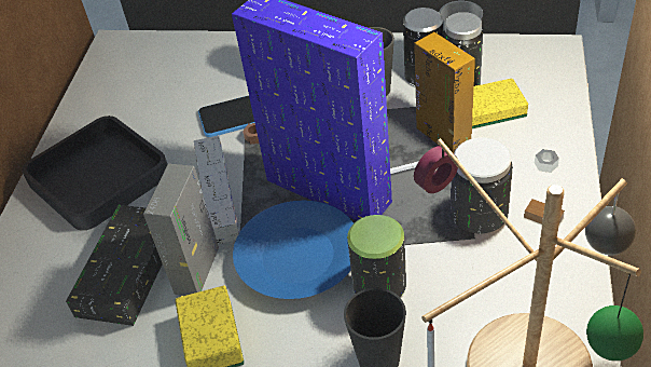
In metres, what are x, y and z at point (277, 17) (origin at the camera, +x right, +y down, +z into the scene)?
(-0.061, -0.211, 1.079)

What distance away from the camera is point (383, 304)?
103.3cm

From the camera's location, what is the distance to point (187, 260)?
3.658 ft

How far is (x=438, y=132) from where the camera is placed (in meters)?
1.314

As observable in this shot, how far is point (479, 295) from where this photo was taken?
1124mm

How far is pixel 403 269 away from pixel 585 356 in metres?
0.257

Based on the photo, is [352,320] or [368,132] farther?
[368,132]

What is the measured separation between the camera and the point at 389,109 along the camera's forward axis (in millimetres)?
1405

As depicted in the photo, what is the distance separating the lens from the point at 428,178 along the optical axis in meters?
0.964

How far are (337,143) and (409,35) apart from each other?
1.056ft

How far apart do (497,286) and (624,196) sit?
480mm

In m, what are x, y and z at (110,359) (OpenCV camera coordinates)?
(-0.283, 0.233, 1.113)

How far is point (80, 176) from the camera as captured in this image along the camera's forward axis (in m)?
1.362

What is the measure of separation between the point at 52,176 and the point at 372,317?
24.28 inches

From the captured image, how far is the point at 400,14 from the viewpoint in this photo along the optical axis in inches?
66.95
